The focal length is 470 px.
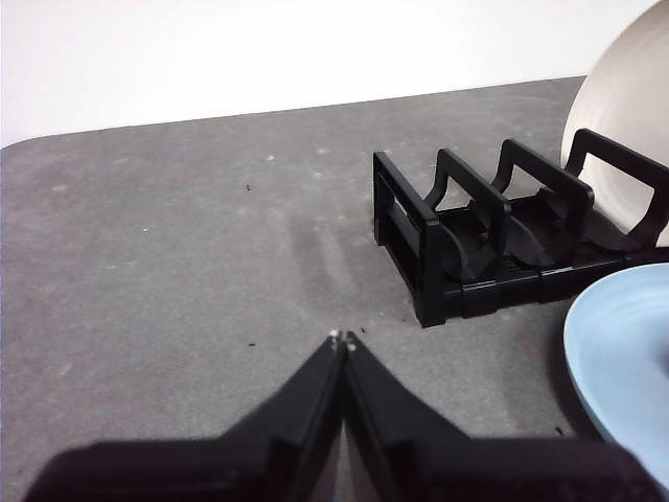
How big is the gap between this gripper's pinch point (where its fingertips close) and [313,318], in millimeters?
195

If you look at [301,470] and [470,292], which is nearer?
[301,470]

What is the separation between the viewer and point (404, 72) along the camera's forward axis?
76.6 cm

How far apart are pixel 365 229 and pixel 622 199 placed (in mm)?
211

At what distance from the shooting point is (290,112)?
0.74 metres

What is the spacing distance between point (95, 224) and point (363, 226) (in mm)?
257

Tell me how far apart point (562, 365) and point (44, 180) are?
0.57m

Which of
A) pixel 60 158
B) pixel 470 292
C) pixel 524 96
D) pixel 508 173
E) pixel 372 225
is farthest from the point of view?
pixel 524 96

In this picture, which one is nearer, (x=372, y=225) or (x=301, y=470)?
(x=301, y=470)

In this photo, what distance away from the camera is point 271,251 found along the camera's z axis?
0.40m

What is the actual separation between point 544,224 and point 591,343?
142mm

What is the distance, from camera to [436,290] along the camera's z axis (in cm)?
29.9

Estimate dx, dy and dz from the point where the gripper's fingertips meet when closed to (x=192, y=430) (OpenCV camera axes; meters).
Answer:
(-0.079, 0.068, 0.121)

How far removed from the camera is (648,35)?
0.38 metres

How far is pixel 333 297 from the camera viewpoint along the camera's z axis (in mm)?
345

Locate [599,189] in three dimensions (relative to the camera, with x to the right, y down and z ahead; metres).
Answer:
(0.213, -0.051, 0.396)

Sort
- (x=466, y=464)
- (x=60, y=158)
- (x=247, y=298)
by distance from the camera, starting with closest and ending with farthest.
(x=466, y=464) < (x=247, y=298) < (x=60, y=158)

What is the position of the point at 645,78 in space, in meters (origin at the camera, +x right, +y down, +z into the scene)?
(0.247, -0.141, 0.388)

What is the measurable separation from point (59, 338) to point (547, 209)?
0.39 metres

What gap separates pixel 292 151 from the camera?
59.7cm

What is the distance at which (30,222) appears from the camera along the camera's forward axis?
0.47m

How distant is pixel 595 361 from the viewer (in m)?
0.28

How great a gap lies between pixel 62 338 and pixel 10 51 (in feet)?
1.73

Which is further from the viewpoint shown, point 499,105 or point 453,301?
point 499,105

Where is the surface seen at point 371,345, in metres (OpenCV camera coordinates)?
(0.019, 0.060, 0.301)

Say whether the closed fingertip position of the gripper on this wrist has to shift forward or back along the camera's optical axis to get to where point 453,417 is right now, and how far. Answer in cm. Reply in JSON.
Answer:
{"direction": "forward", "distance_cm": 12.1}

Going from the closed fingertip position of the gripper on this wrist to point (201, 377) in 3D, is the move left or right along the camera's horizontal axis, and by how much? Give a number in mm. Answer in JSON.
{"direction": "left", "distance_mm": 85}
